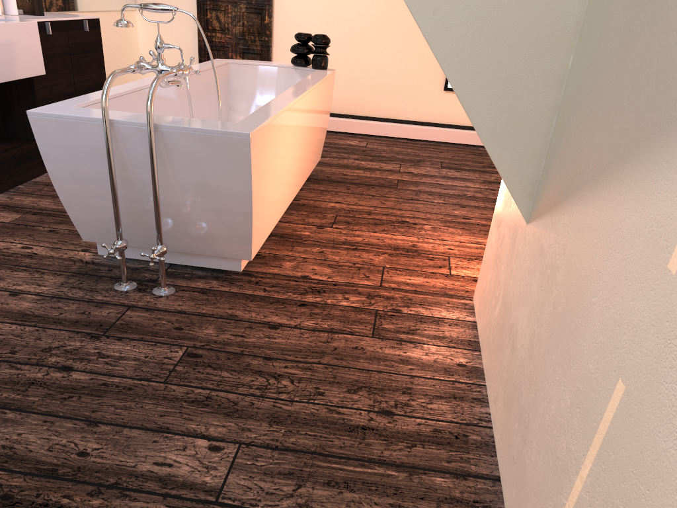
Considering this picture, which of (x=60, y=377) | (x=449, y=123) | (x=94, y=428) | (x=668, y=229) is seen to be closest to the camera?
(x=668, y=229)

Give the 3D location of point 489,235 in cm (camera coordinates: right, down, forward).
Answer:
(58, -16, 226)

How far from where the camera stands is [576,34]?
1408 millimetres

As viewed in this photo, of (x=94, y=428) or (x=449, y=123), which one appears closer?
(x=94, y=428)

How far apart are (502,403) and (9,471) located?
1.29 meters

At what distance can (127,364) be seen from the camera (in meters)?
1.86

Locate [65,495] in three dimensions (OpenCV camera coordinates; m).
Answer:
(-0.65, 0.52, 1.39)

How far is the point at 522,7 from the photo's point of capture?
1.40m

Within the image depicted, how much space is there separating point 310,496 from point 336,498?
0.07 metres

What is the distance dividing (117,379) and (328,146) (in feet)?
10.8

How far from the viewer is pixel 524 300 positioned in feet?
5.08

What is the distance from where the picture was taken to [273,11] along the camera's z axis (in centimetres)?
502

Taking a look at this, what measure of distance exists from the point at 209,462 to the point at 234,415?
0.63 ft

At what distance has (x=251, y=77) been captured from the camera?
12.8 feet

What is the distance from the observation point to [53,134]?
2088 millimetres

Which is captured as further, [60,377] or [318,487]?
[60,377]

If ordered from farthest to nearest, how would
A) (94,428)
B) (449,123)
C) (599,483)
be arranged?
(449,123) → (94,428) → (599,483)

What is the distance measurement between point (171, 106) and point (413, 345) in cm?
186

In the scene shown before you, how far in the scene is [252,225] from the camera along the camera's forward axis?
2.25 m

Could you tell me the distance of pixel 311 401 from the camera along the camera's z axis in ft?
5.80

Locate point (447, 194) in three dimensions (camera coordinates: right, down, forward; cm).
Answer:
(70, -53, 376)

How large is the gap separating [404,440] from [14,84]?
3049 mm

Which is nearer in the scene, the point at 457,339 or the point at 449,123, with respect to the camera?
the point at 457,339
